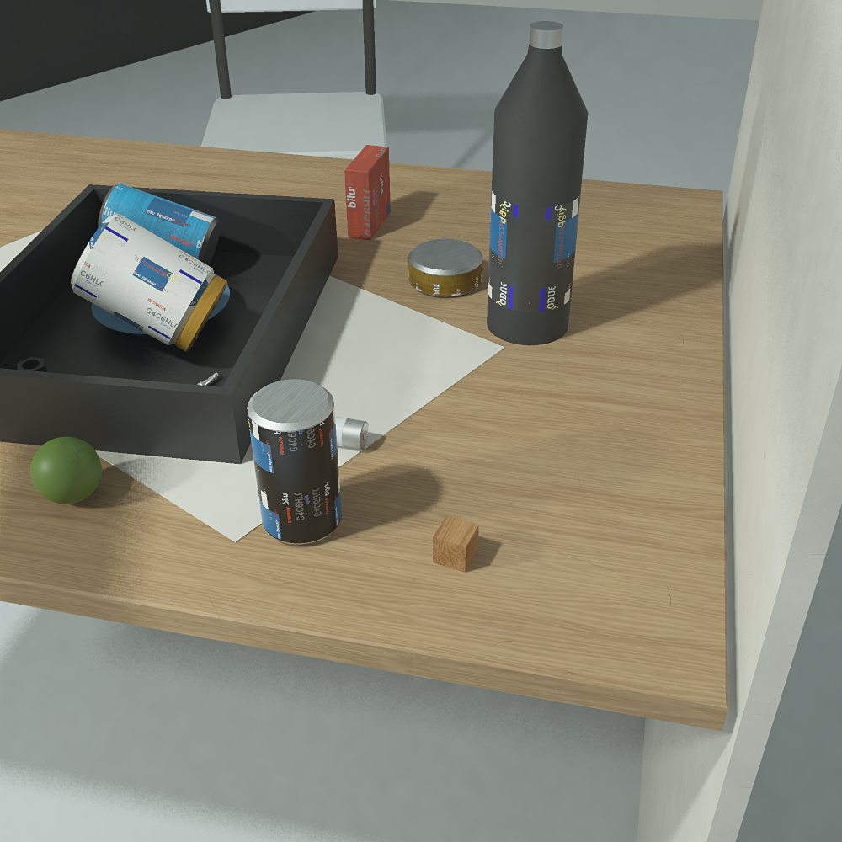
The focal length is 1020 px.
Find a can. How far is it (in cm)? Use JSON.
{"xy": [295, 460], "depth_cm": 77.3}
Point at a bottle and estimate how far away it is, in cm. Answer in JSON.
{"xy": [535, 194], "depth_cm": 97.1}
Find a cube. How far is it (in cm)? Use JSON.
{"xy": [455, 543], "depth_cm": 79.0}
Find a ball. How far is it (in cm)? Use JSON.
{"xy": [66, 470], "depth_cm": 83.7}
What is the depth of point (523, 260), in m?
1.014
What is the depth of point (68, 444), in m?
0.847
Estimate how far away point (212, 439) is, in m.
0.900
